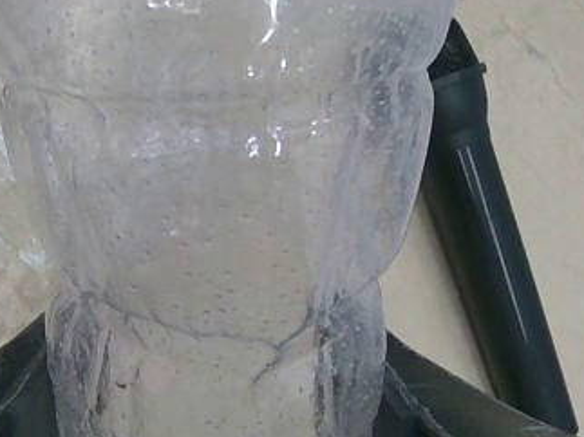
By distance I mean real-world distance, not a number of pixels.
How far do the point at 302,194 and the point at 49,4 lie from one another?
0.031 m

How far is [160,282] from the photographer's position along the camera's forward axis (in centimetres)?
7.4

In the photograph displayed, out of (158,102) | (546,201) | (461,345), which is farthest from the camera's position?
(546,201)

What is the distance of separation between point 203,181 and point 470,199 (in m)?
0.289

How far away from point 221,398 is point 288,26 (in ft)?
0.132

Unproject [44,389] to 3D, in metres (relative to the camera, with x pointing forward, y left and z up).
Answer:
(0.091, 0.033, -0.023)

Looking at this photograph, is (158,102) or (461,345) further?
(461,345)

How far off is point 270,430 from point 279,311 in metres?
0.015

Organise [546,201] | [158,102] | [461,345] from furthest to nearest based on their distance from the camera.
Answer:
[546,201], [461,345], [158,102]

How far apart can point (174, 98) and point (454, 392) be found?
0.175 feet

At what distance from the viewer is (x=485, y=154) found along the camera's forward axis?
0.343 metres

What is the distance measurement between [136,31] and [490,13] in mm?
378

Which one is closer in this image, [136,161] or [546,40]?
[136,161]

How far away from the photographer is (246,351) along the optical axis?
0.077 metres

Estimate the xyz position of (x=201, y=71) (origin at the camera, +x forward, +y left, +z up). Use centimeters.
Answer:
(6.7, 0.9, 1.4)

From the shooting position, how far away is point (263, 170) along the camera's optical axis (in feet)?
0.231

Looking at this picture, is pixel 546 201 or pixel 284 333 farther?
pixel 546 201

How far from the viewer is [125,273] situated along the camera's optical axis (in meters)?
0.075

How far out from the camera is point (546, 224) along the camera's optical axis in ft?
1.338

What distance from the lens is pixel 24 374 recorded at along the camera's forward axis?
3.65 inches

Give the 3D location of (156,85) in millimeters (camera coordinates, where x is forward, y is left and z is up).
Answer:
(67, 13, 13)

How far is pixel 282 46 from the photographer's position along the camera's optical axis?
6.8 centimetres

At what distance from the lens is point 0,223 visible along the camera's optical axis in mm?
268
